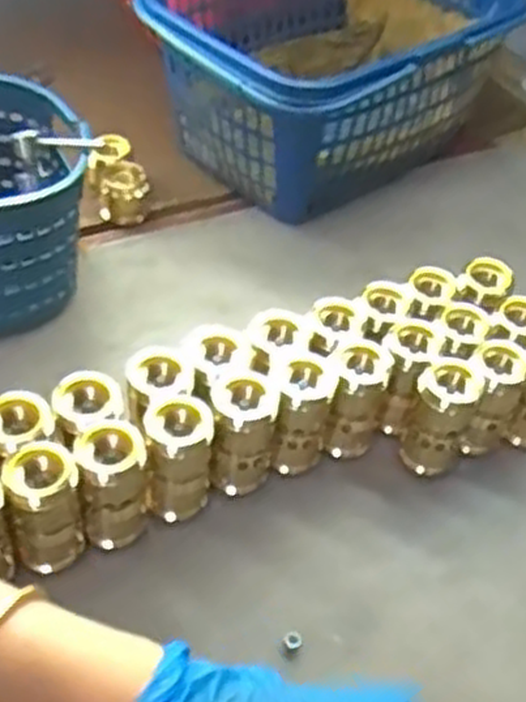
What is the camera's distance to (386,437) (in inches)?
19.25

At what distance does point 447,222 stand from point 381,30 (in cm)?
18.6

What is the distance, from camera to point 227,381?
435mm

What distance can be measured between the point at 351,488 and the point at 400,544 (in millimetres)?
42

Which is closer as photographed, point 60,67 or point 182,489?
point 182,489

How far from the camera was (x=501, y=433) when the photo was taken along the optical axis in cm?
47.8

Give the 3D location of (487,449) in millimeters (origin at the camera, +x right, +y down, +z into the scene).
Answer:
(125, 55, 487)

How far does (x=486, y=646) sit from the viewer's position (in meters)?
0.405

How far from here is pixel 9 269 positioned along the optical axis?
1.604 ft

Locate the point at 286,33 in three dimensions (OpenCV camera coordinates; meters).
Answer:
(0.018, -0.240, 0.705)

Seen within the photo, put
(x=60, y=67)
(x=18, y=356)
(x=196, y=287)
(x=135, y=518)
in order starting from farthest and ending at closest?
(x=60, y=67) → (x=196, y=287) → (x=18, y=356) → (x=135, y=518)

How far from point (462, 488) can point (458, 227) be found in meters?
0.225

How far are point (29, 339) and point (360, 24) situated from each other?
1.257 ft

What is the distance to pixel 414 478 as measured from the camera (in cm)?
47.4

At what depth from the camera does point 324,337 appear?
0.471 metres

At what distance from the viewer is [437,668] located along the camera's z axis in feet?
1.294

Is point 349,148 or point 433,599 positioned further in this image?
point 349,148

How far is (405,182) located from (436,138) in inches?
1.44

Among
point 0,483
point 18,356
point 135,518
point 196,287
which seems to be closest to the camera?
point 0,483

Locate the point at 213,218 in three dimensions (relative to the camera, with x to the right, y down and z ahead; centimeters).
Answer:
(-3.3, -8.8, 61.4)

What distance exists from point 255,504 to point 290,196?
0.759ft

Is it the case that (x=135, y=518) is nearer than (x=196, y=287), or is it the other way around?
(x=135, y=518)

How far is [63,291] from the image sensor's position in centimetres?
52.1
